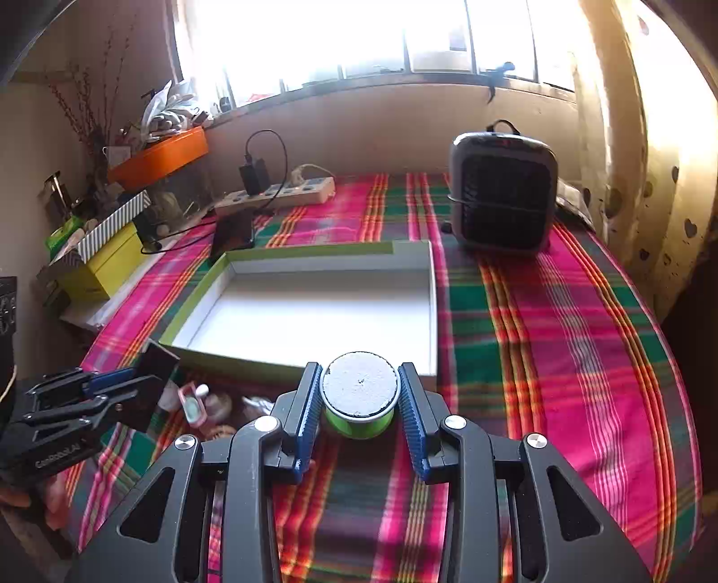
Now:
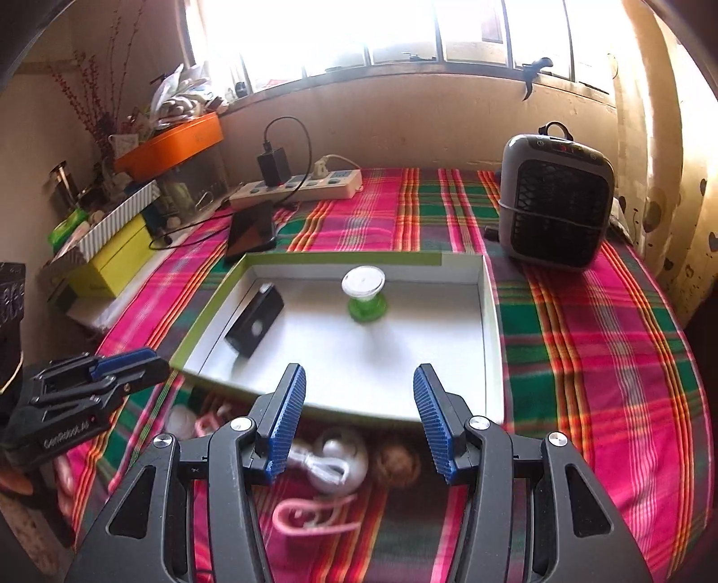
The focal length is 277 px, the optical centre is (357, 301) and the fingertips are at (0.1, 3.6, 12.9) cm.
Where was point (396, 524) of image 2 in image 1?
[346, 475]
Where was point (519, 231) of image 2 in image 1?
[468, 221]
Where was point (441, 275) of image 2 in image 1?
[394, 262]
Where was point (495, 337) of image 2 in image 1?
[434, 308]
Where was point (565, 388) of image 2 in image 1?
[510, 355]
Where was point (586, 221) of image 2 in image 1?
[530, 206]
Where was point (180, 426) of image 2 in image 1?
[166, 396]
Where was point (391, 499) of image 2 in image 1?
[342, 451]
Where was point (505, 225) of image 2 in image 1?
[455, 216]
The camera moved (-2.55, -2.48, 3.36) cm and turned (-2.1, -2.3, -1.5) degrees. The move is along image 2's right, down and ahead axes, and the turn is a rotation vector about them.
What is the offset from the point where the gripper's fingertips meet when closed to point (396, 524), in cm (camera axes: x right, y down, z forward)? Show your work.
In image 1: (346, 475)
Lens distortion: too large to triangulate
Estimated depth ≈ 11.9 cm
Right of the camera ≈ 2.2 cm
Down from the camera ≈ 12.8 cm
Offset = (right, down, depth) - fingertips = (2.2, 12.8, 11.9) - (0.1, 3.6, 12.9) = (2.1, 9.2, -1.0) cm
Between the fingers? no
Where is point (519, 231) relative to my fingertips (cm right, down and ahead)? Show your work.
In image 1: (468, 221)
Lens distortion: too large to triangulate
Estimated depth ≈ 22.6 cm
Right of the camera ≈ 15.6 cm
Down from the camera ≈ -6.7 cm
Offset = (right, down, depth) - fingertips = (15.6, -6.7, 22.6) - (0.1, 3.6, 12.9) = (15.5, -10.3, 9.7) cm
Between the fingers? no
